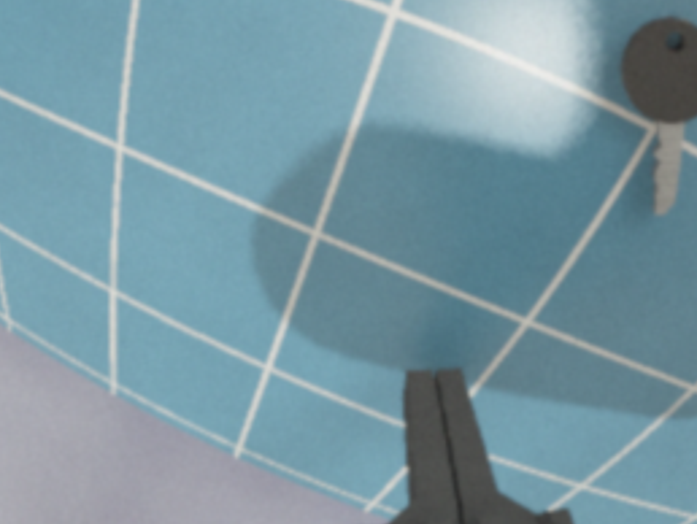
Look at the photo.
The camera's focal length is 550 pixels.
how far between the point at (4, 214) and the key @ (671, 90)
a: 107 millimeters
b: 201 millimeters
Answer:
b: 201 millimeters
please estimate depth for the key @ (671, 90)
a: 162 millimeters
b: 90 millimeters
Answer:
b: 90 millimeters
Determine whether the point at (79, 95) is positioned farther from the camera than the point at (4, 214).
a: No
b: Yes
Answer:
a: No
Judging by depth only, is the point at (468, 147) nearer to the viewer than the point at (317, 239)?
a: No
b: Yes
Answer:
b: Yes
Which is closest to the camera between the point at (122, 93) and the point at (212, 352)?
a: the point at (212, 352)
b: the point at (122, 93)
Answer:
b: the point at (122, 93)
what is distance of the point at (17, 482) to the camera
a: 121 millimeters
b: 453 millimeters
c: 234 millimeters
d: 63 millimeters
Answer:
b: 453 millimeters
